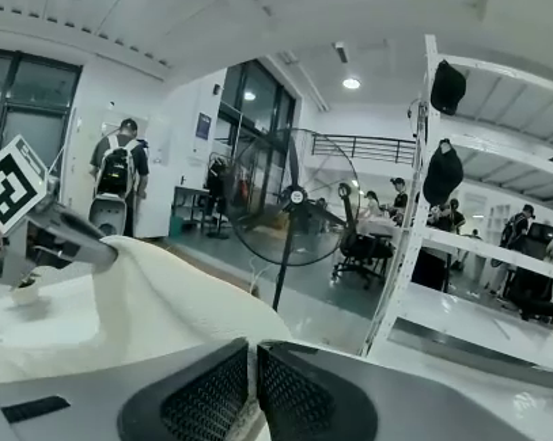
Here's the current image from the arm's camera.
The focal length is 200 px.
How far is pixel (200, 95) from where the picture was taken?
3.23 m
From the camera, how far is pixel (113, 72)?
1.98 m
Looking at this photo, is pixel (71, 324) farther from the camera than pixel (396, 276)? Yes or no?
no
